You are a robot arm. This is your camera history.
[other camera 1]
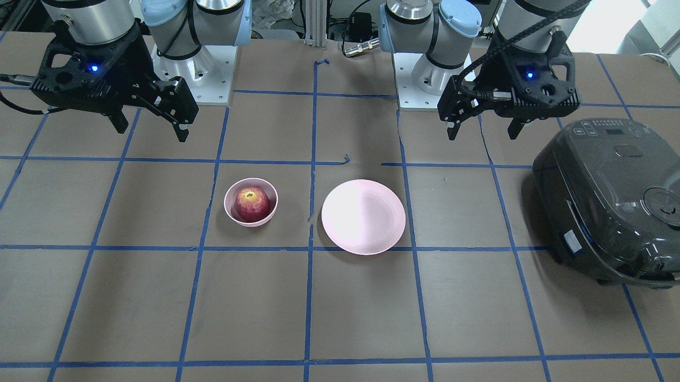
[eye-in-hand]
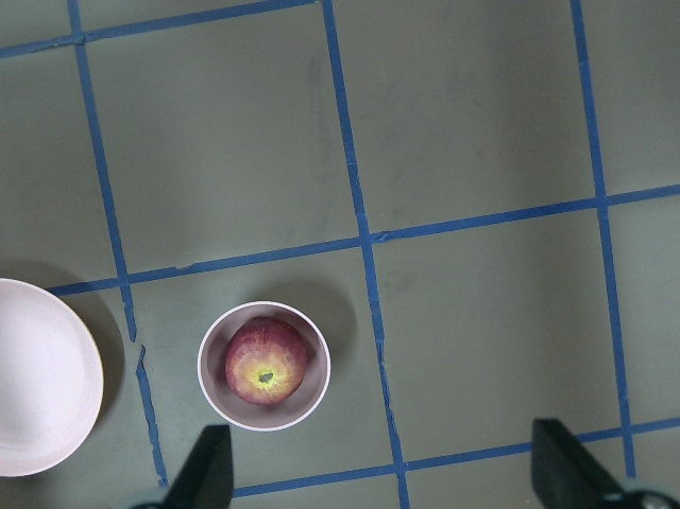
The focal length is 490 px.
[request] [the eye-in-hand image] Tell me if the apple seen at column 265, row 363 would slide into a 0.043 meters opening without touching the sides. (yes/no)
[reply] No
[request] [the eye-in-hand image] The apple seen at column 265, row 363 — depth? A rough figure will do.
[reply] Around 0.44 meters.
